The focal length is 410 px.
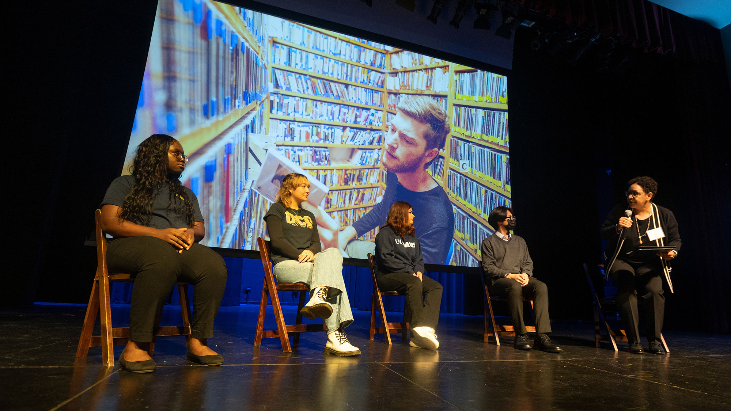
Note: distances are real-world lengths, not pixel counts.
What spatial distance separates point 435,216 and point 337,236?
121 cm

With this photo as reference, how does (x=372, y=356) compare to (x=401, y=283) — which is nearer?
(x=372, y=356)

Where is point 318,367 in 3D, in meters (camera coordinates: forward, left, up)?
(1.87, 0.21, -0.73)

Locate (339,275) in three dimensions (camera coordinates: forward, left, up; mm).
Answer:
(2250, 140, -381)

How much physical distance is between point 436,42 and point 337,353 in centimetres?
436

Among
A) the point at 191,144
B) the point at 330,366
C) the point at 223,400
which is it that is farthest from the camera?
the point at 191,144

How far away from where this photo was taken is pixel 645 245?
9.95 ft

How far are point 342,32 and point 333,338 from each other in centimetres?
372

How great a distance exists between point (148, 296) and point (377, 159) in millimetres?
3293

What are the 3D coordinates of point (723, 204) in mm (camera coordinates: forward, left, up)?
(5023, -4340, 18)

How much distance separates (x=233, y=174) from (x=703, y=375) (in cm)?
384

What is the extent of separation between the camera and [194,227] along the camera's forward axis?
2.03 metres

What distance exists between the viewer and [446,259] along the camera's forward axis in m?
4.85

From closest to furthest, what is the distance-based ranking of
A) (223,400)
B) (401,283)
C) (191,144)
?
(223,400), (401,283), (191,144)

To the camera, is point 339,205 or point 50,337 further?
point 339,205

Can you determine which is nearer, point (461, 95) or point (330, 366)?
point (330, 366)

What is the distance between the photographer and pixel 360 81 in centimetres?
477

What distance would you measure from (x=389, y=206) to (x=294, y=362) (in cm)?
286

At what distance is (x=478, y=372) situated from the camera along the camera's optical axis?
1.90 metres

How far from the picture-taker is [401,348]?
268 centimetres

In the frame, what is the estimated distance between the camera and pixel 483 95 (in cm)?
546

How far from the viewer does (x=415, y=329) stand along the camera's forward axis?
2.65 m

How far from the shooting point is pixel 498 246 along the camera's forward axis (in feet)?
10.8
